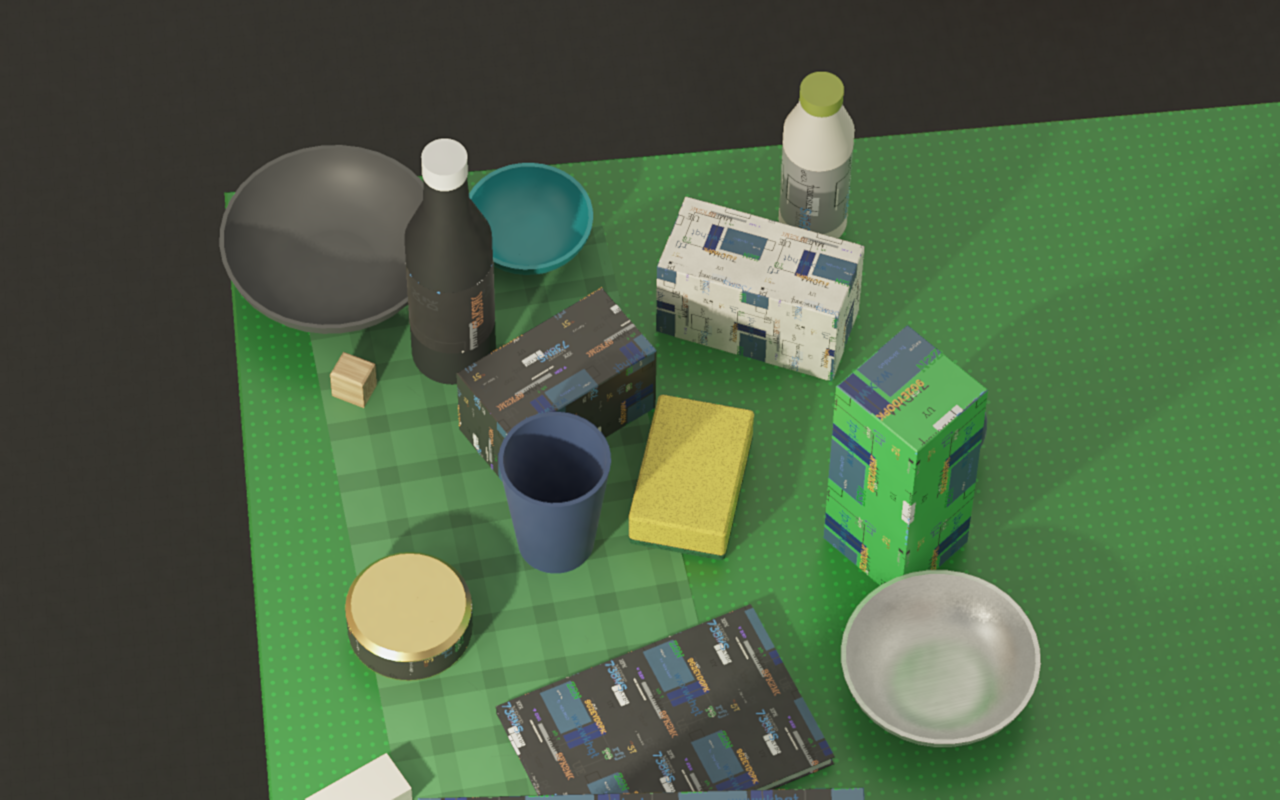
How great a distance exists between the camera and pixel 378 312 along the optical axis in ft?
10.27

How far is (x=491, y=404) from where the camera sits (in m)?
3.02

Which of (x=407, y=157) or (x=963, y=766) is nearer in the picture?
(x=963, y=766)

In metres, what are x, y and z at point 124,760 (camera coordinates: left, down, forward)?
(0.434, 0.303, 3.726)

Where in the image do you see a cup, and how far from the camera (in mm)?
(555,488), 3037 mm

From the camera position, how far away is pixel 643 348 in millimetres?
3043

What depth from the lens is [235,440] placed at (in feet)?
12.79

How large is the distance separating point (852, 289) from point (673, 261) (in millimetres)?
127

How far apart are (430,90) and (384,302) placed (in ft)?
3.25

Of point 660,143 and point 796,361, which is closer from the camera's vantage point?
point 796,361

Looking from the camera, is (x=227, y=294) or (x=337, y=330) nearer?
(x=337, y=330)

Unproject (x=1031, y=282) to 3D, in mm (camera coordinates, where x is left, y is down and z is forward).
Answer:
(-280, -84, 3165)

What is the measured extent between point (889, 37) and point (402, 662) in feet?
4.43

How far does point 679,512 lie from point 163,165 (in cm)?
117.7

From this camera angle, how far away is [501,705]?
296.3 centimetres

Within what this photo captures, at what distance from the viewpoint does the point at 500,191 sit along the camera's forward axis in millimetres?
3187

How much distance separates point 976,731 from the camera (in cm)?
295.2

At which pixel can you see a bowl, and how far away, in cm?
(940,658), 299.3 cm

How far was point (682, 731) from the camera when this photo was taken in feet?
9.69
